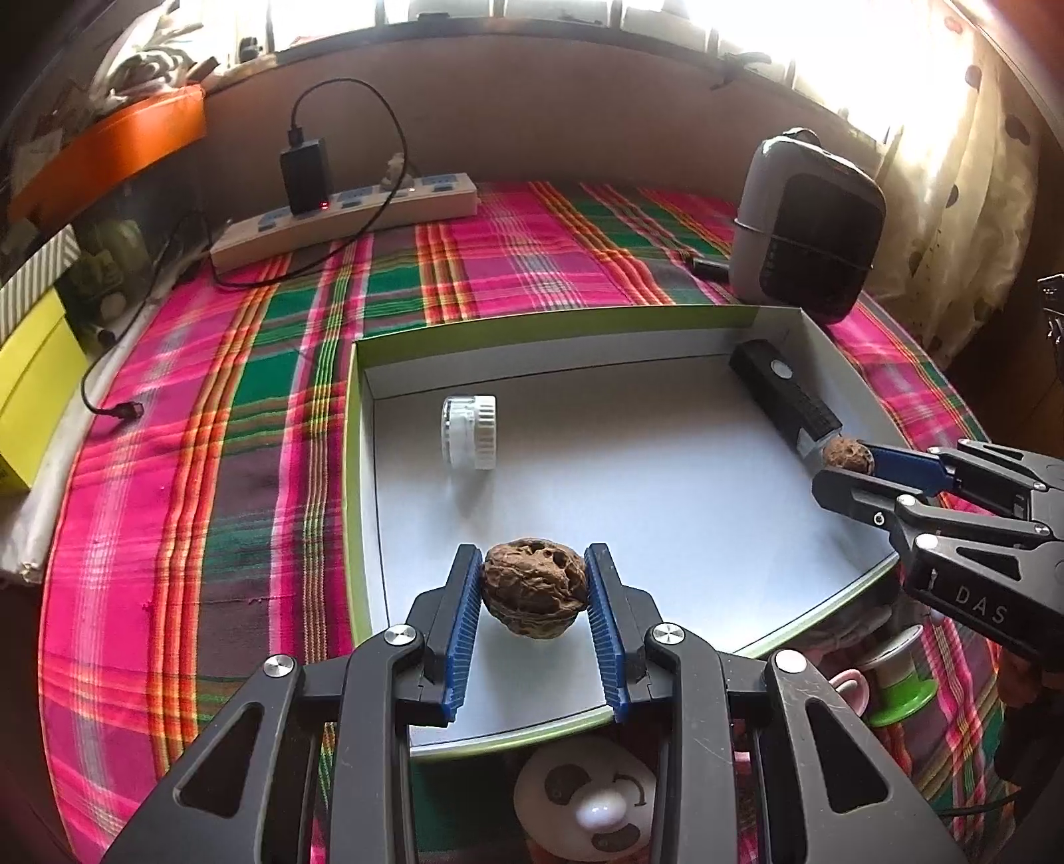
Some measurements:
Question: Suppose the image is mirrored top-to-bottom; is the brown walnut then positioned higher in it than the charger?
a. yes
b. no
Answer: a

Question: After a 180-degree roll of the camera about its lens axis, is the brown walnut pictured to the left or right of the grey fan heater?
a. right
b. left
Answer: a

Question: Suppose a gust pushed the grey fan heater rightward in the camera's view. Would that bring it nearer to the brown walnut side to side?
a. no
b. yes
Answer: a

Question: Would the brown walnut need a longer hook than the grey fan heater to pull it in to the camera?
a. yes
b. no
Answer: b

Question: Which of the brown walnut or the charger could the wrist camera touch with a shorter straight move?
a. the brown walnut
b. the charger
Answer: a

